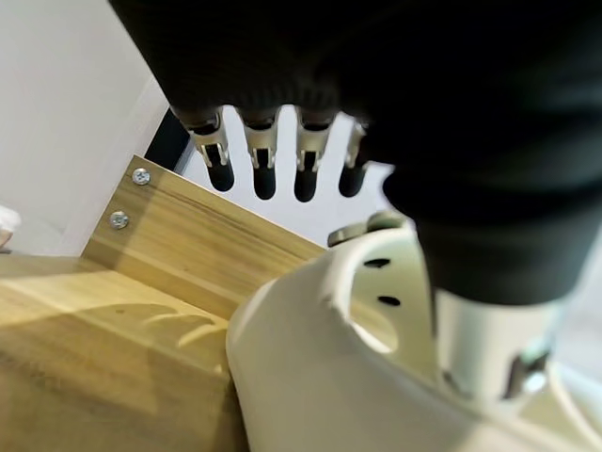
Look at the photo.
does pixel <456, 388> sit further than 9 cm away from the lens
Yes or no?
No.
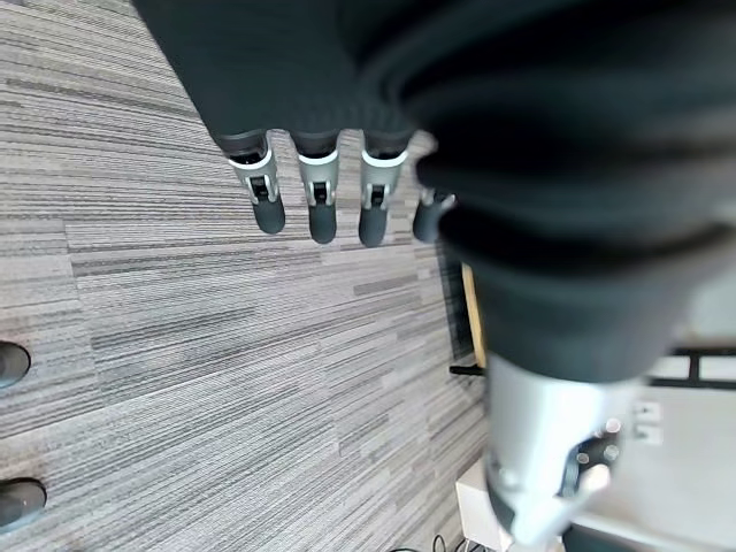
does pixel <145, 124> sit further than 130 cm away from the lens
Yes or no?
No.
